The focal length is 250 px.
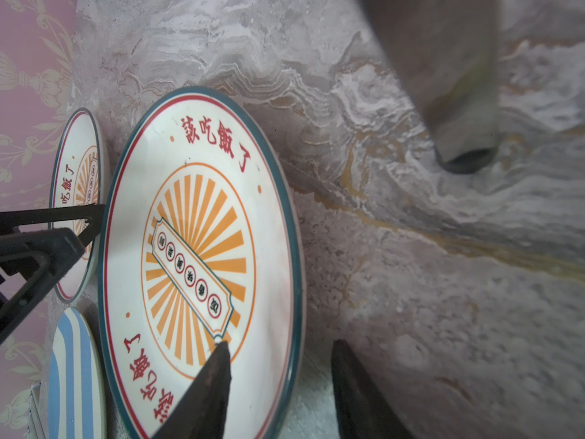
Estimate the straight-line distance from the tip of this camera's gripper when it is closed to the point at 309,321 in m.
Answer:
0.022

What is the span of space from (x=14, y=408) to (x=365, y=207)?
27.98 inches

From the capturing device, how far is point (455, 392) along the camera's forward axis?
0.080 metres

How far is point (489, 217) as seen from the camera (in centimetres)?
7.7

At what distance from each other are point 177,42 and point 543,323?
0.834 feet

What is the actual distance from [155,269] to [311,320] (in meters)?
0.129

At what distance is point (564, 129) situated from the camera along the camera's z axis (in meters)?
0.069

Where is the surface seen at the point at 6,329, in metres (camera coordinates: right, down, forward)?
(-0.130, 0.047, 0.106)

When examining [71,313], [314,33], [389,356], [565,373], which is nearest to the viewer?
[565,373]

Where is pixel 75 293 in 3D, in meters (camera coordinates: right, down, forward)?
(-0.229, 0.073, 0.248)

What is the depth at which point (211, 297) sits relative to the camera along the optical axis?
5.54 inches

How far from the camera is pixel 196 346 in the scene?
14.6cm

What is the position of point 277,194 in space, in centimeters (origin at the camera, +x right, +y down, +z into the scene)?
(-0.6, -0.9, 9.7)

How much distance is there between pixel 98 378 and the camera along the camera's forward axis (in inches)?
8.97

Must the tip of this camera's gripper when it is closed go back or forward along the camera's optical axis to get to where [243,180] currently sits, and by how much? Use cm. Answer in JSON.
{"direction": "forward", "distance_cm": 2.9}

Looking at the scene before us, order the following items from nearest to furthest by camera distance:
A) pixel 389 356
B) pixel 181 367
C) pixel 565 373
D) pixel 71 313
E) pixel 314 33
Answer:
pixel 565 373 < pixel 389 356 < pixel 314 33 < pixel 181 367 < pixel 71 313

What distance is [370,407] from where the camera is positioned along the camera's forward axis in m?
0.065

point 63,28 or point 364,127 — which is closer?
point 364,127

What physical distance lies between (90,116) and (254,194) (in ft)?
0.807

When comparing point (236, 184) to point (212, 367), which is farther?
point (236, 184)

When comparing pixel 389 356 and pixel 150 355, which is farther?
pixel 150 355

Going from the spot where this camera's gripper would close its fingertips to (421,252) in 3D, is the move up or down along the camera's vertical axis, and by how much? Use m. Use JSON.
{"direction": "up", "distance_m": 0.038}

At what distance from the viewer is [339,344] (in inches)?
3.60

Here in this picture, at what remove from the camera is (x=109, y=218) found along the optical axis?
190mm

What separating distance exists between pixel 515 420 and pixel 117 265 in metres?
0.232

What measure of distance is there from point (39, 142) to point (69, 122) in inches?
9.44

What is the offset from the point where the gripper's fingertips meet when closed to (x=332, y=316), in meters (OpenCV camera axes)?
(0.023, -0.011, 0.009)
